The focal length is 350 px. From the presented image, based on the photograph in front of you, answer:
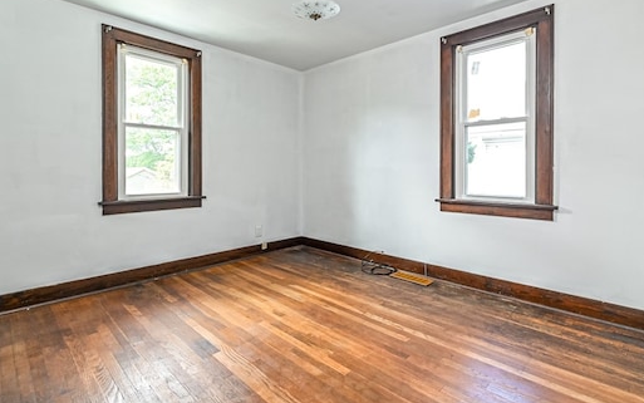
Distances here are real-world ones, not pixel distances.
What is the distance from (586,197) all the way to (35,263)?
4492mm

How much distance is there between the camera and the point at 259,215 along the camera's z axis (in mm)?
4640

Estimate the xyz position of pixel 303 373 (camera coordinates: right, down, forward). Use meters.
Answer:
(-0.11, 0.96, 1.98)

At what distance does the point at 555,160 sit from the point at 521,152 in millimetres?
295

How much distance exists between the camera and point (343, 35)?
12.1ft

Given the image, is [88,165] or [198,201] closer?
[88,165]

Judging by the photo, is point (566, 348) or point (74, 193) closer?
point (566, 348)

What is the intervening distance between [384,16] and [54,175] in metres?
3.27

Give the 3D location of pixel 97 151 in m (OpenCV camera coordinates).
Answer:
(-2.08, -0.47, 3.23)

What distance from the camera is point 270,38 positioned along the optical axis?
378 cm

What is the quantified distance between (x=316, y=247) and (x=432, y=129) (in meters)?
2.29

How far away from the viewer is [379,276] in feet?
12.3

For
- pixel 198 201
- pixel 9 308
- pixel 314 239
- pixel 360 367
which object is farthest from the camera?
pixel 314 239

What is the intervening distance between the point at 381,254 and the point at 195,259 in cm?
214

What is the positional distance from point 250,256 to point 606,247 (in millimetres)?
3607

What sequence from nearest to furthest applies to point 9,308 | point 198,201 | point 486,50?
point 9,308 → point 486,50 → point 198,201

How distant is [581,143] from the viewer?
8.98 feet

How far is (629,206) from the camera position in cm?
255

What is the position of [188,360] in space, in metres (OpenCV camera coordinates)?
(-0.79, 0.95, 2.11)

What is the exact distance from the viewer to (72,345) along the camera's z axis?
227cm

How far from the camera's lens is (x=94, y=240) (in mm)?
3262

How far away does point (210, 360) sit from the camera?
2106mm
